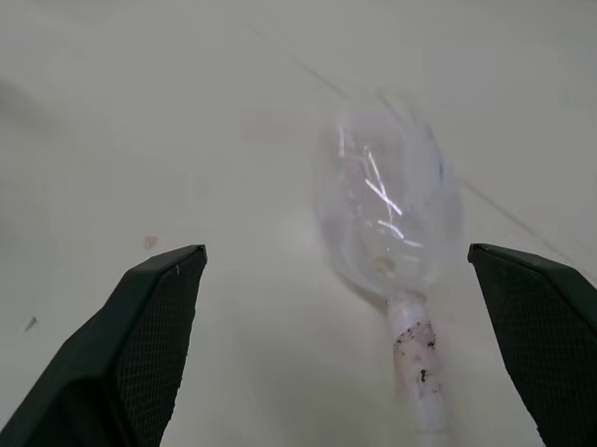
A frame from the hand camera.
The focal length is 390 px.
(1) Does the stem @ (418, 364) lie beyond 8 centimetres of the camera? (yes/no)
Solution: Yes.
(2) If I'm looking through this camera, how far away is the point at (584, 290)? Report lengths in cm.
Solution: 7.0
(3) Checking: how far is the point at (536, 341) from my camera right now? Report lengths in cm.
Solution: 7.6
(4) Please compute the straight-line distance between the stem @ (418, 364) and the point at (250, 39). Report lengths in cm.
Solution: 27.1
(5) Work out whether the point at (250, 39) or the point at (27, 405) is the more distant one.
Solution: point at (250, 39)
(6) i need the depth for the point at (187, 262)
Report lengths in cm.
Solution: 8.8
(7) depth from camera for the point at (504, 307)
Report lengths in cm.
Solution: 8.8
